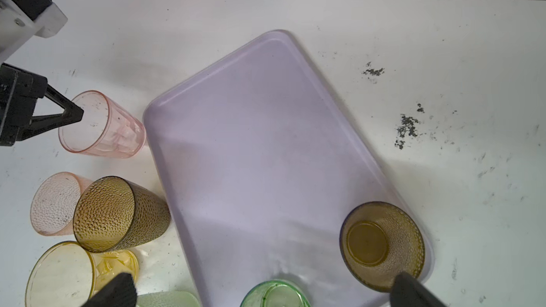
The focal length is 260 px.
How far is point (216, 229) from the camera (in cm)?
35.3
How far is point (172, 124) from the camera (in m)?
0.419
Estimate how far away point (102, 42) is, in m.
0.512
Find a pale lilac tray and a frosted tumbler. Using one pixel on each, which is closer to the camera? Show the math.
Pale lilac tray: at (268, 166), depth ≈ 36.7 cm
Frosted tumbler: at (108, 133), depth ≈ 31.5 cm
Comparison: 31.5 < 36.7
Closer to the camera: frosted tumbler
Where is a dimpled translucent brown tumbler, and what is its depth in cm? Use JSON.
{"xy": [121, 216], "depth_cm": 32.2}
